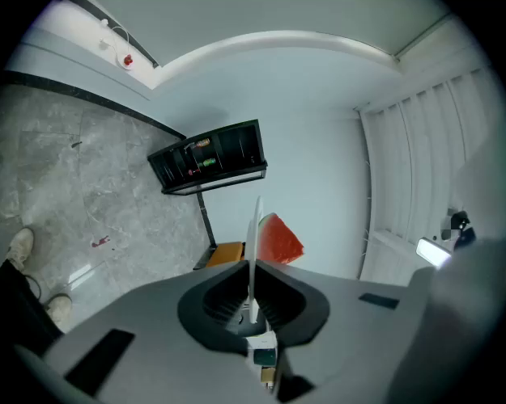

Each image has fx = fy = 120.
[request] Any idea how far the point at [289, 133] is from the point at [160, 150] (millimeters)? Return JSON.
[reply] {"result_mm": 1496}
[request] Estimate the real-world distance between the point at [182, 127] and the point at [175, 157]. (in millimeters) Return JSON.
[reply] {"result_mm": 530}
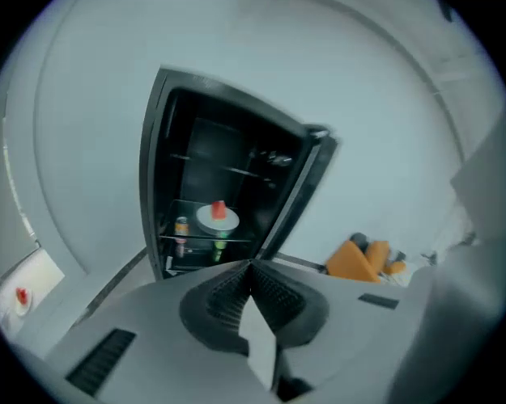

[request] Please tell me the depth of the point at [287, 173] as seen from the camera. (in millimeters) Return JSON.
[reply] {"result_mm": 321}
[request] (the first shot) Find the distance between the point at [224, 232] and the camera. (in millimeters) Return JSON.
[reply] {"result_mm": 1924}
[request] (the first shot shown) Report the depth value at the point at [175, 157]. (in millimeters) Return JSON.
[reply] {"result_mm": 1066}
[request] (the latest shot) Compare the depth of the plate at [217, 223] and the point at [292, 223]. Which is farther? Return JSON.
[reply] {"result": "plate at [217, 223]"}
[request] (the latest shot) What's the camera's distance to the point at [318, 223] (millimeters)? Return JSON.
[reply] {"result_mm": 1070}
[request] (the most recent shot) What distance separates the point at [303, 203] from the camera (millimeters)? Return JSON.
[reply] {"result_mm": 311}
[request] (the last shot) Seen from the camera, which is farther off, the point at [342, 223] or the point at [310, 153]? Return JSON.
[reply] {"result": "point at [342, 223]"}
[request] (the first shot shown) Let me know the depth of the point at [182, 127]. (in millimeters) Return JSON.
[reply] {"result_mm": 1255}
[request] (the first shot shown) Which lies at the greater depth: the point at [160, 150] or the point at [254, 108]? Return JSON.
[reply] {"result": "point at [254, 108]"}
